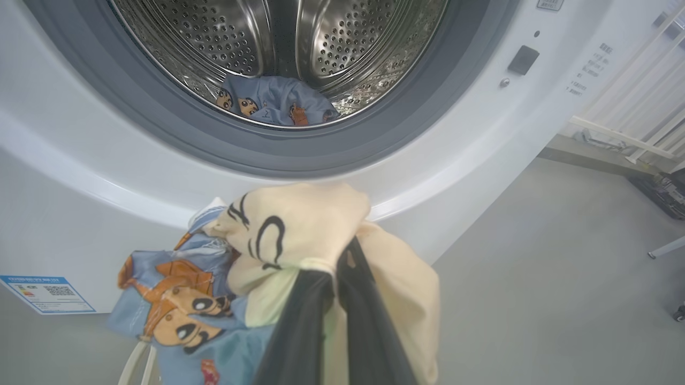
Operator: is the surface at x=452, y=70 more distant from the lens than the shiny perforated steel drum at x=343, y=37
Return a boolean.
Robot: False
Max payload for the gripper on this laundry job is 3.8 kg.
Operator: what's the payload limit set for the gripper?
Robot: 3.8 kg
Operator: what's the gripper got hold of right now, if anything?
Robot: Cream and blue printed cloth
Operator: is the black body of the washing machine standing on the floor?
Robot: No, the machine's body is white
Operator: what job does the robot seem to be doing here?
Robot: It seems to be moving laundry into or out of a front-loading washing machine.
